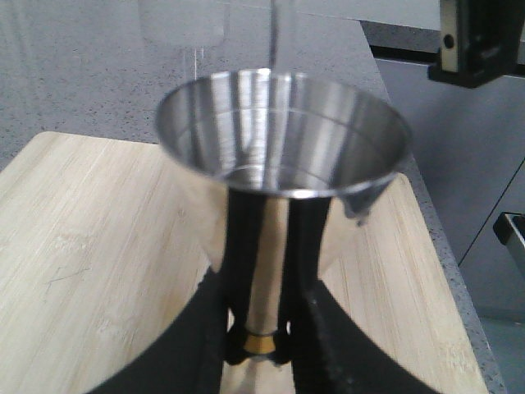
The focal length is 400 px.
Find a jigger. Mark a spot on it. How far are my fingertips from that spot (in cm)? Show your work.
Where the fingertips would meet: pixel (261, 295), depth ~ 11.6 cm
Jigger: pixel (287, 158), depth ~ 13.0 cm
Forward = object depth - fingertip depth = 13.0 - 11.6 = 1.4 cm
Right of the fingertips ~ 0.8 cm
Down from the fingertips ~ -4.0 cm
Straight-line distance = sqrt(forward**2 + right**2 + down**2) = sqrt(1.4**2 + 0.8**2 + (-4.0)**2) = 4.3 cm
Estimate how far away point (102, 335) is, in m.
0.183
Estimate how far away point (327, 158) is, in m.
0.124
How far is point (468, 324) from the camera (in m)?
0.228
